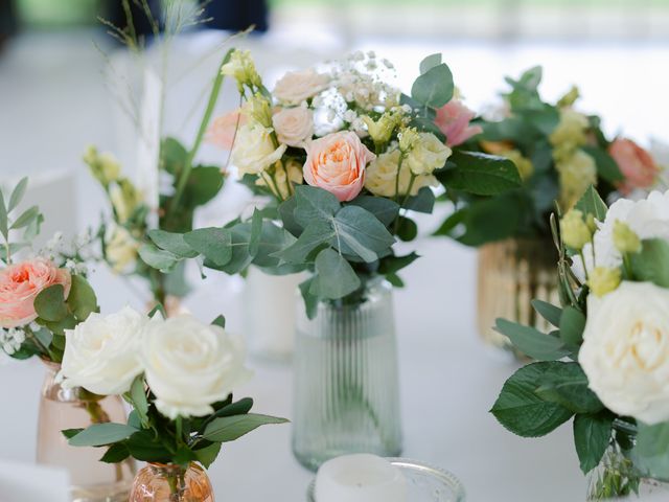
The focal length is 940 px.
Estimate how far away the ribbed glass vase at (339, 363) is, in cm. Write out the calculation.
Edges: (374, 279), (384, 455)
Physical size ≈ 18.9 cm
Size in pixels = √((384 − 374)² + (455 − 279)²) = 176 px
Distance = focal length × physical size / size in pixels = 940 × 18.9 / 176 = 100.9 cm
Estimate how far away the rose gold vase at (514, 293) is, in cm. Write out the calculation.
Edges: (508, 239), (508, 349)
Physical size ≈ 14.9 cm
Size in pixels = 349 − 239 = 110 px
Distance = focal length × physical size / size in pixels = 940 × 14.9 / 110 = 127.3 cm
